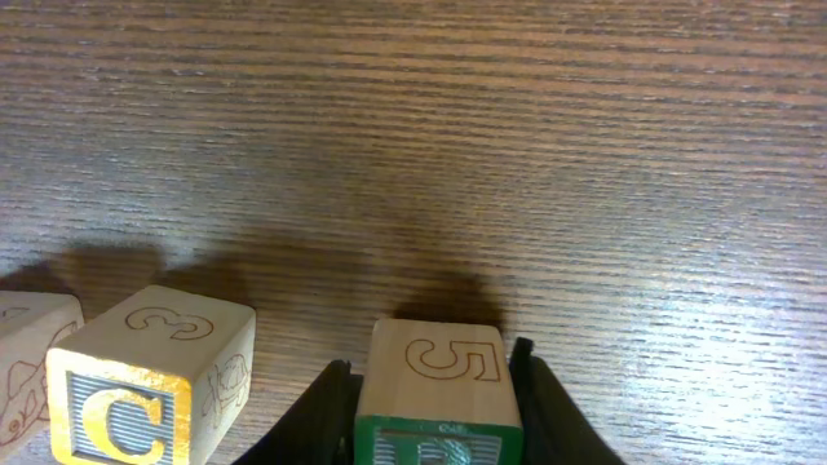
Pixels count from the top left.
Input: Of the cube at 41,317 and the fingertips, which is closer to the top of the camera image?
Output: The cube at 41,317.
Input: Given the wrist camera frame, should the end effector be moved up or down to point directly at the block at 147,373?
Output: Up.
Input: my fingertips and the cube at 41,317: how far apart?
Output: 9.1 cm.
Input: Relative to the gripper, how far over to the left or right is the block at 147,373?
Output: Left by 5.1 cm.
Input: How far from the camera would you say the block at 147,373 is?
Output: 8.1 cm.
